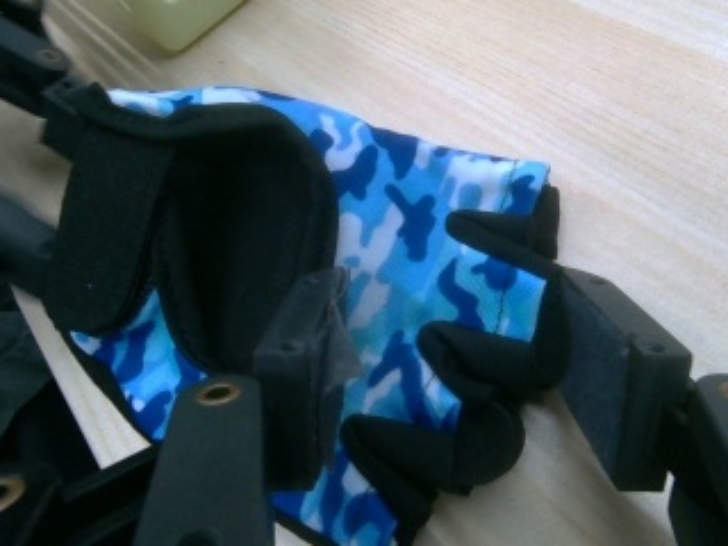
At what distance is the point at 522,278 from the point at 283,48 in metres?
0.140

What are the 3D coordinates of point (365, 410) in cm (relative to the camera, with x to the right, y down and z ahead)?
(0.0, 2.8, 10.2)

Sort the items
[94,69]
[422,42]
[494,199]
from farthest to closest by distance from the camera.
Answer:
[94,69] > [422,42] > [494,199]

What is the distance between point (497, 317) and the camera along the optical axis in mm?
95

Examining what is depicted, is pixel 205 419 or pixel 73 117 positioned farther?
pixel 73 117

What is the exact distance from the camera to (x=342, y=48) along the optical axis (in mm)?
175

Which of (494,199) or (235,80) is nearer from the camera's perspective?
(494,199)

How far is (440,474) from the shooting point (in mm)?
96

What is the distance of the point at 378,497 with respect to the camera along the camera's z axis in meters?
0.100

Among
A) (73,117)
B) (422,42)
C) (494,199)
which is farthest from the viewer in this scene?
(422,42)

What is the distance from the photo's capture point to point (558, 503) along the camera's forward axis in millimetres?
96

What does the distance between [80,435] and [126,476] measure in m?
0.237

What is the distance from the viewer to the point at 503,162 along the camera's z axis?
0.108m

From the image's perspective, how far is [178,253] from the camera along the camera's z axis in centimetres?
11.2

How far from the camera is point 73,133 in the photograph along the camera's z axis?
14.0cm

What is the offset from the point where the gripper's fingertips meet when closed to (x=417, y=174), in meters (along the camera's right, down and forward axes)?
(-0.005, -0.029, 0.001)

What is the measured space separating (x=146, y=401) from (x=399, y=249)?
0.207ft

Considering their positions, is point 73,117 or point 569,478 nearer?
point 569,478

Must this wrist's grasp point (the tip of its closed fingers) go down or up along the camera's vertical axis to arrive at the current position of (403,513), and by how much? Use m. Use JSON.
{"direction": "down", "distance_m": 0.042}

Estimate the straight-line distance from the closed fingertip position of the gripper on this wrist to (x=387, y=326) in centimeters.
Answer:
1.4

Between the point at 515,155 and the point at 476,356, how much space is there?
64mm

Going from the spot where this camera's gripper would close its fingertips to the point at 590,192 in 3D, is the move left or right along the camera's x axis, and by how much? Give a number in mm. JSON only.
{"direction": "right", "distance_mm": 41}

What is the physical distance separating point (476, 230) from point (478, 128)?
51 mm

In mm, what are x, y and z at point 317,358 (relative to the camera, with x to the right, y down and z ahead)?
(-6, 12, 71)

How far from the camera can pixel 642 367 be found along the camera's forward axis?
0.064 metres

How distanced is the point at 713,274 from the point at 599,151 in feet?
0.139

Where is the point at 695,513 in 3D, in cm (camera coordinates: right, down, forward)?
(4.3, 3.2, 6.1)
